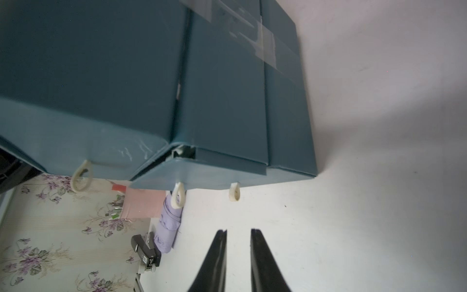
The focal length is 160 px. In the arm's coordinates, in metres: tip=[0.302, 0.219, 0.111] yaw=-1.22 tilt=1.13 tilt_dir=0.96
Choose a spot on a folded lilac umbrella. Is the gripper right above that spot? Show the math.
Folded lilac umbrella: pixel (168, 227)
Where the gripper would land: (319, 230)
Gap right in the picture: about -0.353 m
Gap up in the picture: about -0.017 m
Picture right, in the arm's axes = (cos(yaw), sin(yaw)) = (cos(-1.22), sin(-1.22)) = (0.344, -0.939)
Picture up, in the arm's axes = (-sin(yaw), cos(yaw)) = (0.939, 0.344)
Move = gap right * picture right + gap up * picture up = -0.353 * (0.344, -0.939) + (-0.017) * (0.939, 0.344) = (-0.137, 0.326) m
New position = tip + move = (0.302, 0.219) + (-0.137, 0.326) = (0.165, 0.545) m
Distance to move = sqrt((-0.137)^2 + 0.326^2) = 0.354 m
Lined up (within 0.02 m)? 0.354 >= 0.02, so no
